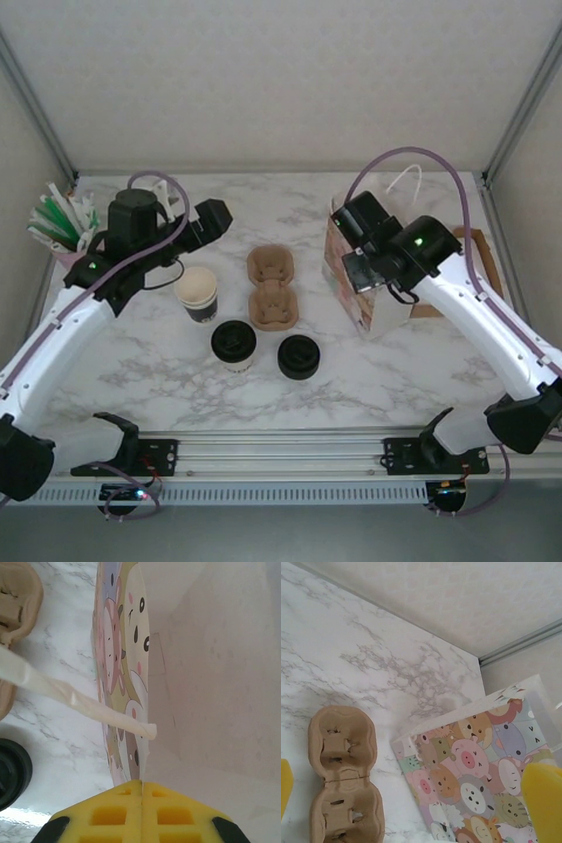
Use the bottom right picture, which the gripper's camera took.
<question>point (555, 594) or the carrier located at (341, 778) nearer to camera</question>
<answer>the carrier located at (341, 778)</answer>
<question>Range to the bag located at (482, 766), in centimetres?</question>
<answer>33.8 cm</answer>
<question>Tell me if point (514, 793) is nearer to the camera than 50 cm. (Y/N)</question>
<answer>Y</answer>
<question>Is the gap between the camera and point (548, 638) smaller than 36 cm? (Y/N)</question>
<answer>N</answer>
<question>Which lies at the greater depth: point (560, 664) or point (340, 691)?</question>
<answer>point (560, 664)</answer>
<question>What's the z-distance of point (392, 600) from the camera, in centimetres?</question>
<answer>57.3 cm</answer>
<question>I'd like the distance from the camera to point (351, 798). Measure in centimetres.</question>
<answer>35.1 cm</answer>
